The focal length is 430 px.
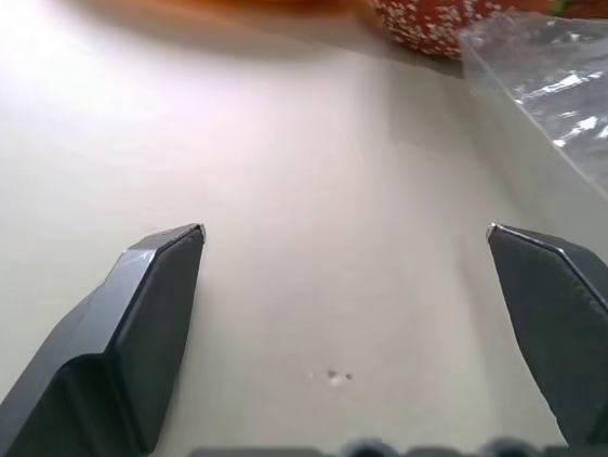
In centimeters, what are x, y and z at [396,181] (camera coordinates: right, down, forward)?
(3.2, -1.6, 14.6)

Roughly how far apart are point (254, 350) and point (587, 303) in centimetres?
6.9

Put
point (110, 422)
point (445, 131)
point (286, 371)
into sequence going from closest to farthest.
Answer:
1. point (110, 422)
2. point (286, 371)
3. point (445, 131)

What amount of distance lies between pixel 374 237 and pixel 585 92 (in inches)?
3.48

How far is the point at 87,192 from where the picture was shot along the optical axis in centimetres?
12.1

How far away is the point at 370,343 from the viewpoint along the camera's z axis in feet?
0.352

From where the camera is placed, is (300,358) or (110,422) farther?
(300,358)

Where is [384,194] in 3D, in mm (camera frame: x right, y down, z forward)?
(27, -11, 140)

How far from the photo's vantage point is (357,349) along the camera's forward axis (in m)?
0.106

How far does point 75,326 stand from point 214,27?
0.517ft

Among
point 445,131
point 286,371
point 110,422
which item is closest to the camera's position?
point 110,422

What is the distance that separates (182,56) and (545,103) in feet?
0.448

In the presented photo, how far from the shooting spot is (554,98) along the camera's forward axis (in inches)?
5.68

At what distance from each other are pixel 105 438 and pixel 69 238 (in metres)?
0.062

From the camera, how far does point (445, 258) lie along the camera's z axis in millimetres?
127

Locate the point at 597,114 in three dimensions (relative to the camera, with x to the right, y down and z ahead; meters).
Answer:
(0.092, -0.036, 0.129)

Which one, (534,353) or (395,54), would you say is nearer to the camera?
(534,353)

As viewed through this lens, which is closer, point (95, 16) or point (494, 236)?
point (494, 236)

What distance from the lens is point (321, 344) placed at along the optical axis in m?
0.105

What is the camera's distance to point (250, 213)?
0.126 metres

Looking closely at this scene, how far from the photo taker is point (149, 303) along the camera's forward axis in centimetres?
7.1

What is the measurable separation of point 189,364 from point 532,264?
3.01 inches

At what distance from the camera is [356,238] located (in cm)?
12.7
